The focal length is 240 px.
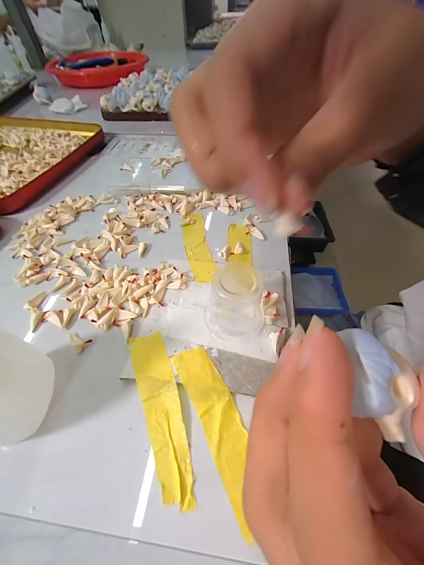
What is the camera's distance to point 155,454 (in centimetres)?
11.5

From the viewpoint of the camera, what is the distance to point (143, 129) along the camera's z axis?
1.268 ft

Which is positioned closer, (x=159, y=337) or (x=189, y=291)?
(x=159, y=337)

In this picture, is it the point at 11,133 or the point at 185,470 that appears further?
the point at 11,133

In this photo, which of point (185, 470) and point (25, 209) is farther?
point (25, 209)

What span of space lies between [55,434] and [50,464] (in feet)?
0.040

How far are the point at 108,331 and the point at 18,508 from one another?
0.085 metres

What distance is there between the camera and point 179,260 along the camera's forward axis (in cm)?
19.3

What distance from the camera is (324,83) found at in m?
0.088

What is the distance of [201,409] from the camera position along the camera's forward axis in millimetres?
126

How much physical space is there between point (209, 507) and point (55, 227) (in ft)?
0.756

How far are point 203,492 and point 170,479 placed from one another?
0.050ft

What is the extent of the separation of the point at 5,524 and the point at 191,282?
143mm

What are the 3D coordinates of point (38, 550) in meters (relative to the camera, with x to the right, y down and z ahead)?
(-0.068, 0.106, 0.096)

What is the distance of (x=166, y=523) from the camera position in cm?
10.1

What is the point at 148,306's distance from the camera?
0.539ft

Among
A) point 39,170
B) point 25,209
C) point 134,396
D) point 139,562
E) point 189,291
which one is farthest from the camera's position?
point 39,170

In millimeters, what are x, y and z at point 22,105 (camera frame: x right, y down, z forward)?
(-348, -325, 444)

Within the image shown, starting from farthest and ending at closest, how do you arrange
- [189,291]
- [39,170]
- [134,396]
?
[39,170] → [189,291] → [134,396]

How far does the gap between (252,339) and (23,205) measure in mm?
259

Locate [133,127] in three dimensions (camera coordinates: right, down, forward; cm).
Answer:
(-12.7, -25.0, 39.1)

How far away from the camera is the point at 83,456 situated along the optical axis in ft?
0.381

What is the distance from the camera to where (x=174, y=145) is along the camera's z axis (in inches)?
12.82
